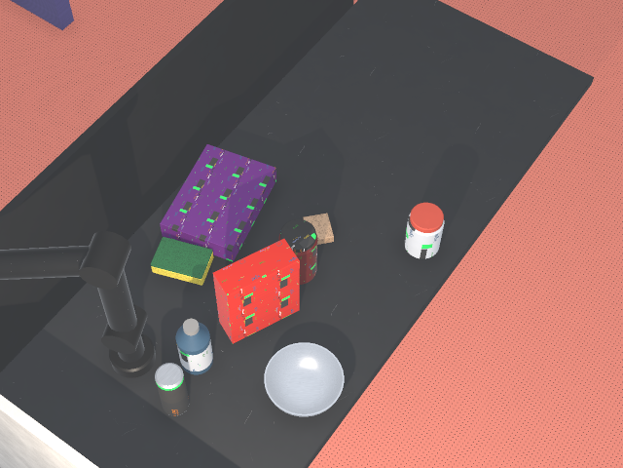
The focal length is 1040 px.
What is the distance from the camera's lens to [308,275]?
7.088ft

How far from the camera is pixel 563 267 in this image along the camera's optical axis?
294.4 cm

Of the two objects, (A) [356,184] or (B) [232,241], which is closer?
(B) [232,241]

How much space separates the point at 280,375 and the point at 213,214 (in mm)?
390

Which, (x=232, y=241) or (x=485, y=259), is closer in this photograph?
(x=232, y=241)

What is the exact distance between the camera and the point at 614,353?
2.798 m

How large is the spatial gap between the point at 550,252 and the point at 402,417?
0.679 meters

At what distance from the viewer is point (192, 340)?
197.7cm

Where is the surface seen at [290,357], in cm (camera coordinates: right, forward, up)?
(-4.2, 206.5, -24.5)

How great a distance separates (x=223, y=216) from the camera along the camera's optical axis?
2.219 metres

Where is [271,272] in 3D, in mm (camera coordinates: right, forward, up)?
(-77, 1973, -73)

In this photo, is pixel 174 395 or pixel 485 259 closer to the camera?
pixel 174 395

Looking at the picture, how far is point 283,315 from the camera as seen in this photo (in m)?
2.133

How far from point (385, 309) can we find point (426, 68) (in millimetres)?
679

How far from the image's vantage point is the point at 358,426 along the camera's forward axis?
2675mm

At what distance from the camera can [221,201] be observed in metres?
2.241

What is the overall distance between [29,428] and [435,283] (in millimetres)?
892
